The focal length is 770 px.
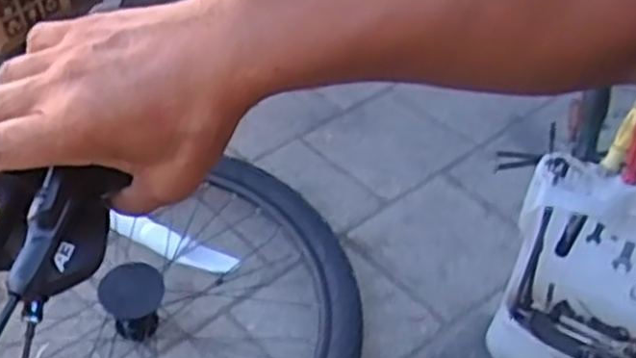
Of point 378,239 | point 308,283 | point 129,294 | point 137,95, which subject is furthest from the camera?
point 378,239

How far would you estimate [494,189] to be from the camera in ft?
4.810

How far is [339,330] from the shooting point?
1.116 metres

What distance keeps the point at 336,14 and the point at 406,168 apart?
3.440 ft

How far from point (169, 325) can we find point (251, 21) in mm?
829

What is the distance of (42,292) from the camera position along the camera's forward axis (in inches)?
14.56

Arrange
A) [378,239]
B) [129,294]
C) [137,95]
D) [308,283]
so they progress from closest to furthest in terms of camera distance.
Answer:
[137,95] → [129,294] → [308,283] → [378,239]

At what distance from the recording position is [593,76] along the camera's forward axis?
16.76 inches

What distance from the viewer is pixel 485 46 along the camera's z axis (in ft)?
1.319

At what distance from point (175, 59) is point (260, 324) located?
0.821 meters

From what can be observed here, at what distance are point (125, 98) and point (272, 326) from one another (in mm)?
817

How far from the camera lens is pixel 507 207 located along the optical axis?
1474 millimetres

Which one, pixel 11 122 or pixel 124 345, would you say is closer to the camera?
pixel 11 122

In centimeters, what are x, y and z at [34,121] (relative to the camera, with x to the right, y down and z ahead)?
(-13.5, -2.7, 36.2)

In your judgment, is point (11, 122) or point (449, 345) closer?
point (11, 122)

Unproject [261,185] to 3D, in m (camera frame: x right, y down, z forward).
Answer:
(-0.094, 0.010, 1.267)

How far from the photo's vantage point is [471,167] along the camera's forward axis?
1.483 meters

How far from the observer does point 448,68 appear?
40.9 centimetres

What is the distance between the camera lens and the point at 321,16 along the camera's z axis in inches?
14.75

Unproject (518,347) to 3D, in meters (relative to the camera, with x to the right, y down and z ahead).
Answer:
(0.285, 0.242, 1.115)

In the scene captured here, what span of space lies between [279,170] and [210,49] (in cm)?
105.0

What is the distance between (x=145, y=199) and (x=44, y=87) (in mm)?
75

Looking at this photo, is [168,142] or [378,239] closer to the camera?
[168,142]
